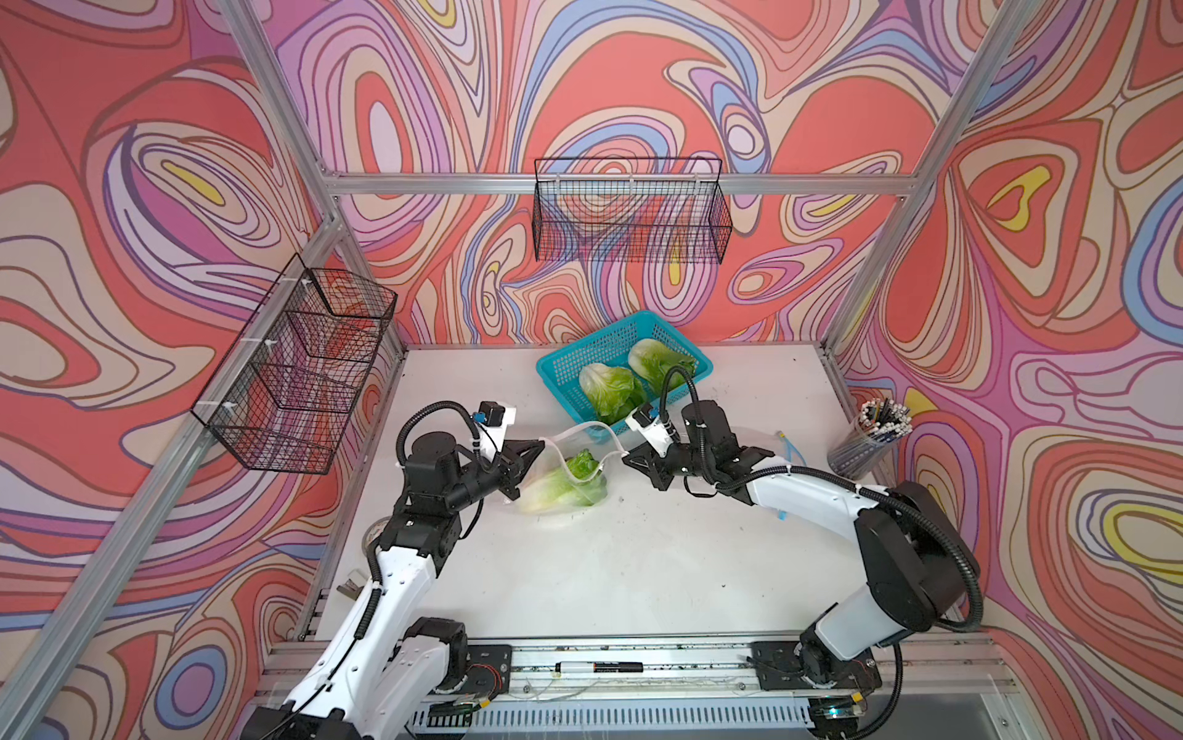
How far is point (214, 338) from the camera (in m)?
0.659
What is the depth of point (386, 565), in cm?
52.3
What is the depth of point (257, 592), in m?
0.745
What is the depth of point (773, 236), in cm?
102.8
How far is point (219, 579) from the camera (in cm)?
67.1
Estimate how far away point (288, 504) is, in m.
0.832
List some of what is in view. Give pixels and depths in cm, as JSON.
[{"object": "aluminium frame", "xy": [339, 220], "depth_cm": 93.7}]
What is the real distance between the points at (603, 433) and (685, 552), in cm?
28.2
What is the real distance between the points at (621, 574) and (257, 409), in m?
0.673
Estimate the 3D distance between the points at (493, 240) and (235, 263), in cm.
48.2
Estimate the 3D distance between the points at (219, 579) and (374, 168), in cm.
76.5
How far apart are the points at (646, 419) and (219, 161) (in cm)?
76.1
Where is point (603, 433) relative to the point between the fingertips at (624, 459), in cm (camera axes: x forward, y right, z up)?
0.7, -4.0, 4.9
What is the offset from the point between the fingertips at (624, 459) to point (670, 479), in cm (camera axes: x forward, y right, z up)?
-6.6, 7.6, -2.4
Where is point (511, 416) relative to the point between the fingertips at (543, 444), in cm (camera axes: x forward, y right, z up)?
-8.6, -3.8, 5.2
